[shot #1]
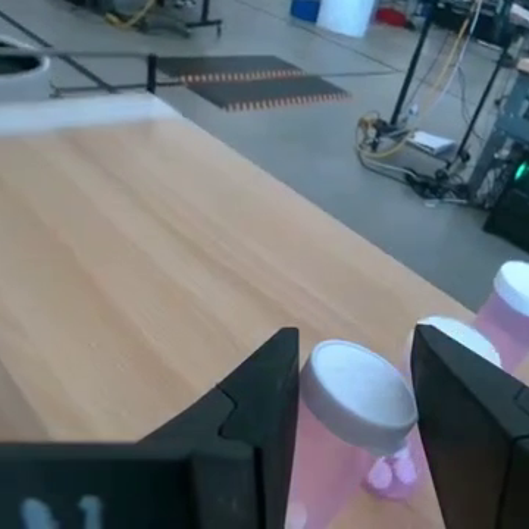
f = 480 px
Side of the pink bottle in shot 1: right.
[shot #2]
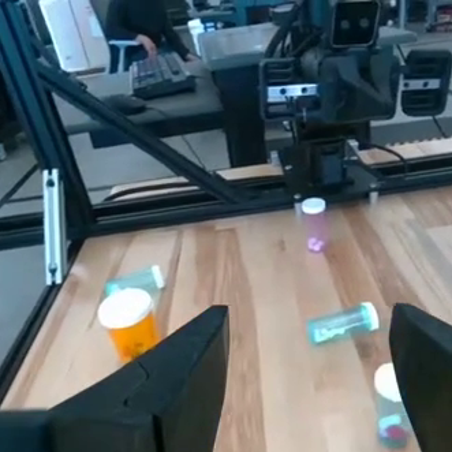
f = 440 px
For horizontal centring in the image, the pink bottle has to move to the left.
